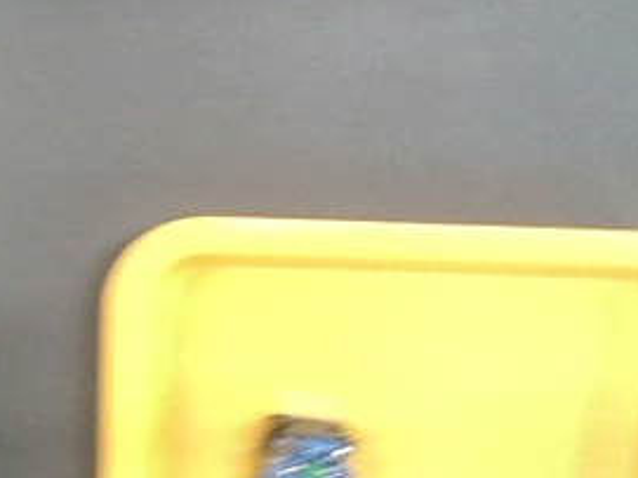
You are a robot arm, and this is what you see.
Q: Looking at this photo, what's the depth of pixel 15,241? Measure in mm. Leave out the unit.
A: 367
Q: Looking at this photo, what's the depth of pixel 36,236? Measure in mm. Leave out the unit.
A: 369
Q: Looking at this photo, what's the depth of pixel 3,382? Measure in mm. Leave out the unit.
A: 374
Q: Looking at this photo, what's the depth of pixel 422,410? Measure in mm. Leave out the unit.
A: 411
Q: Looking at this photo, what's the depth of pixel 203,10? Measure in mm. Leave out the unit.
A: 370
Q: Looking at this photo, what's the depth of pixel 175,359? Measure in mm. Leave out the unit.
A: 383
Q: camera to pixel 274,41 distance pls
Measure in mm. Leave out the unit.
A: 377
